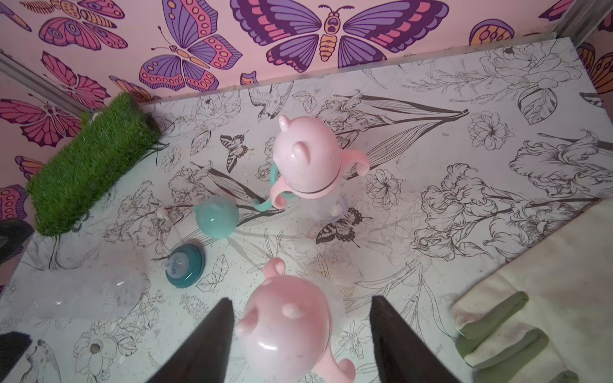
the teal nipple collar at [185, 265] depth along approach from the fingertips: 20 cm.
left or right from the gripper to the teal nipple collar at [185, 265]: Left.
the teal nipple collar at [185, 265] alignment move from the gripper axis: 19 cm to the left; 18 cm down.
